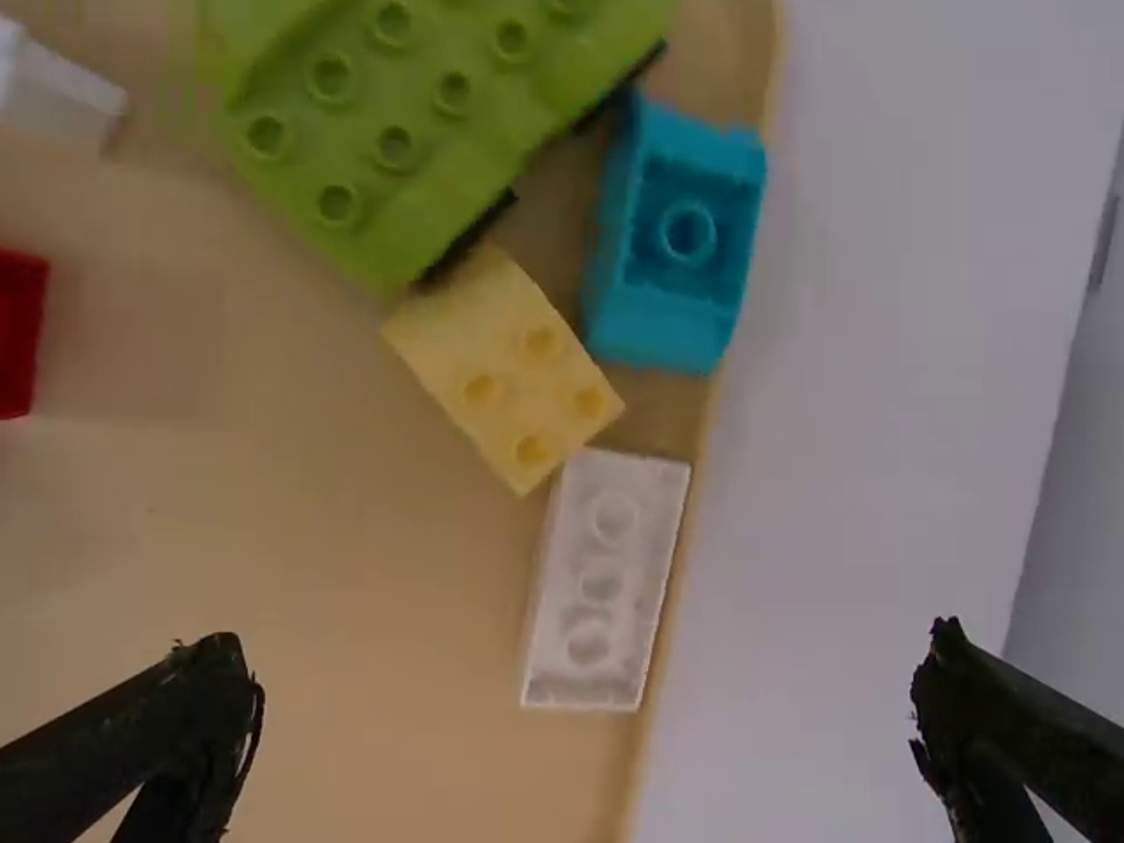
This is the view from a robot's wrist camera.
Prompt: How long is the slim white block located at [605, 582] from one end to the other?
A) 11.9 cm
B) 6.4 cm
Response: B) 6.4 cm

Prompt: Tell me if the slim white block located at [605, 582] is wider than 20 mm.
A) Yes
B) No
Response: A) Yes

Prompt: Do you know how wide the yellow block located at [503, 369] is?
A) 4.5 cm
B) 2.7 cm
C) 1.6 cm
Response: A) 4.5 cm

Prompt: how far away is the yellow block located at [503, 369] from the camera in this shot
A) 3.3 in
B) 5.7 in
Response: B) 5.7 in

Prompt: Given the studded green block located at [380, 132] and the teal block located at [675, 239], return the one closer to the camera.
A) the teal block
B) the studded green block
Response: B) the studded green block

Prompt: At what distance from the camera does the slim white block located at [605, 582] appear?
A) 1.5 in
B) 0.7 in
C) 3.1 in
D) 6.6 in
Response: D) 6.6 in

